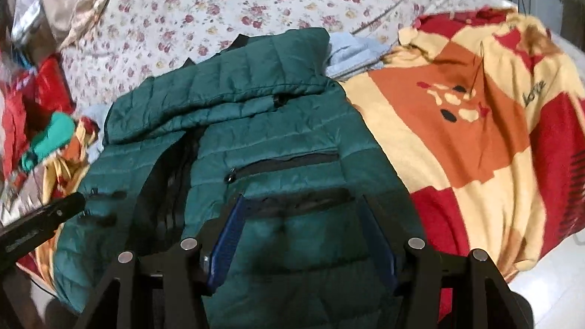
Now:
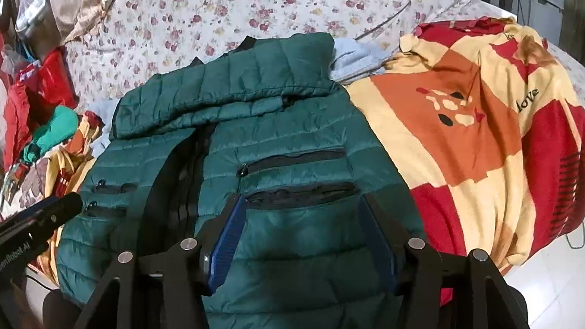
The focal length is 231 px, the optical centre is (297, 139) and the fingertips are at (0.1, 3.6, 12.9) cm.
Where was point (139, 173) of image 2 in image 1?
[129, 180]
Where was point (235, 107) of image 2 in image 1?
[225, 109]
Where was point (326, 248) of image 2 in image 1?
[318, 262]
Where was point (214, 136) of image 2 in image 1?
[203, 140]
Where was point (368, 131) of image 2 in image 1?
[364, 131]
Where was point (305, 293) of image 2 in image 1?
[296, 309]
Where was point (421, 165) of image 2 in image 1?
[423, 166]
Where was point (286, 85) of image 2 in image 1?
[277, 83]
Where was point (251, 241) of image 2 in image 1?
[239, 252]
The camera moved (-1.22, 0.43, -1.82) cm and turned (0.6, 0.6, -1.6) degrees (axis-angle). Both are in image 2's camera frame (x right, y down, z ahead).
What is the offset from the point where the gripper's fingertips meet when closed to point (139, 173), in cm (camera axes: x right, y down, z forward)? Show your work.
Match in image 1: (129, 180)
Lens distortion: too large to triangulate
Depth by eye ≈ 26.7 cm
Right of the camera ≈ -22.4 cm
Down from the camera ≈ 4.8 cm
From the fingertips = (right, down, depth) − fingertips = (-22.4, 4.8, 26.7) − (0.1, 3.6, 12.9) = (-22.5, 1.2, 13.8) cm
Would the fingertips close on that exact spot? no
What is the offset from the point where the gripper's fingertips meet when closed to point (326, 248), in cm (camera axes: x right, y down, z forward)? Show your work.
Match in image 1: (318, 262)
Lens distortion: too large to triangulate
Depth by eye ≈ 16.3 cm
Right of the camera ≈ 2.2 cm
Down from the camera ≈ 8.4 cm
From the fingertips = (right, down, depth) − fingertips = (2.2, 8.4, 16.3) − (0.1, 3.6, 12.9) = (2.1, 4.8, 3.4) cm
Would the fingertips close on that exact spot? no
